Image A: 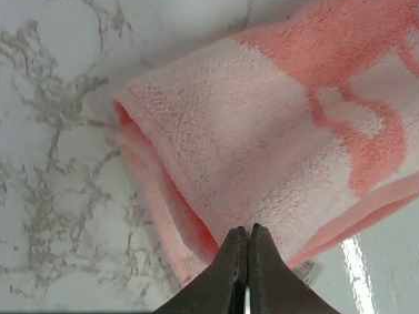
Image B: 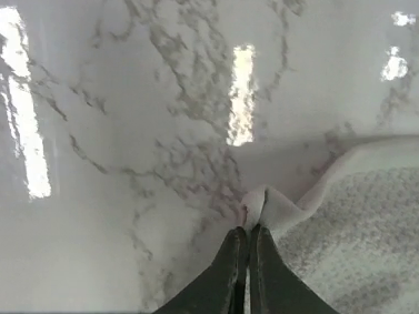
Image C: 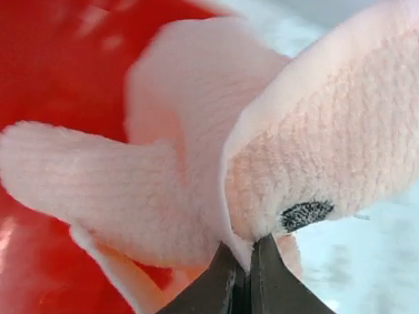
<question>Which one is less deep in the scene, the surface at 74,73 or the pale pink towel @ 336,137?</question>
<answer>The pale pink towel @ 336,137</answer>
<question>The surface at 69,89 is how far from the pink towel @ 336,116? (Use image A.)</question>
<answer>About 11.7 cm</answer>
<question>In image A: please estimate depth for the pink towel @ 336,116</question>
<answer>About 19.1 cm</answer>
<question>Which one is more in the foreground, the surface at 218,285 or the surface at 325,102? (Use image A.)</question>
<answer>The surface at 218,285</answer>
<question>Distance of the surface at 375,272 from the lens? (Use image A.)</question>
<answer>About 29.6 cm</answer>
